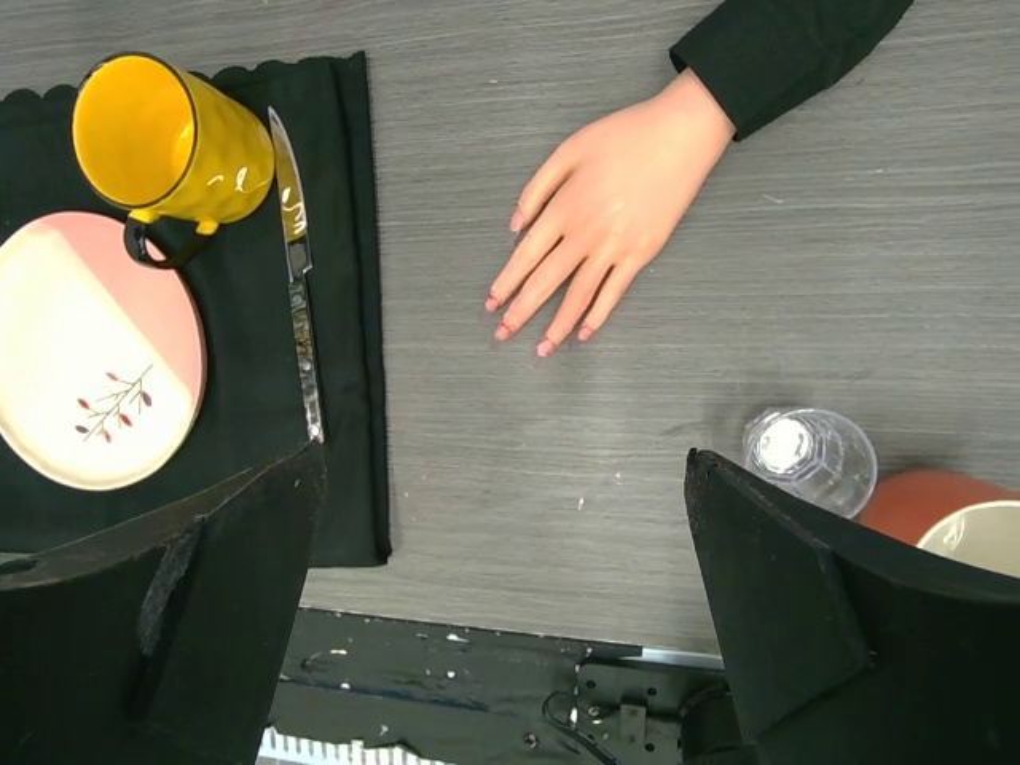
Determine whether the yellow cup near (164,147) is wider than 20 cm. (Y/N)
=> N
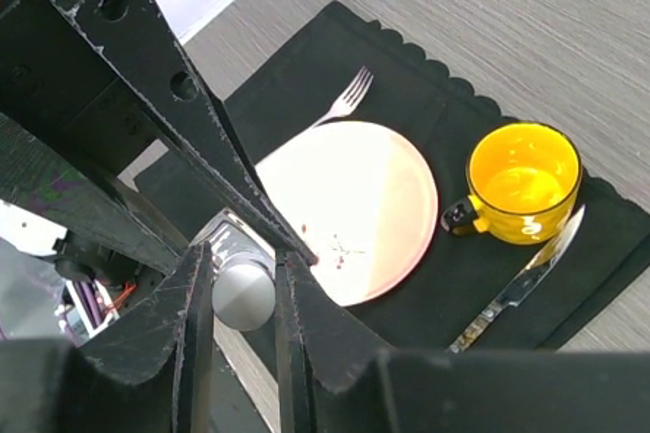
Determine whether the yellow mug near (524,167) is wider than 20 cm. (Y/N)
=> N
